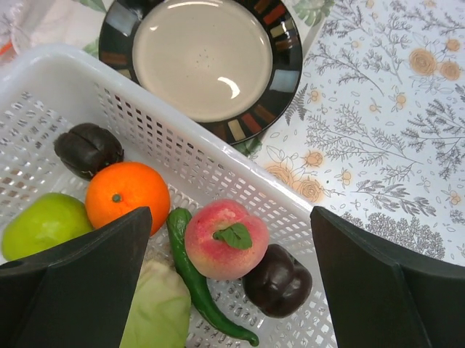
**What left-right shift would put the TCP in line with the dark-rimmed plate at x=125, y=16?**
11.9 cm left

**After a 10 cm push forward along its pointing axis, is the end effector still shy of the orange? Reply YES or NO.**
NO

**The dark-rimmed plate: how far in front of the fingers, along the direction the hand points?**
25.7 cm

**In this wrist-cam shot, is the orange on the left or the right side of the fingers?**
left

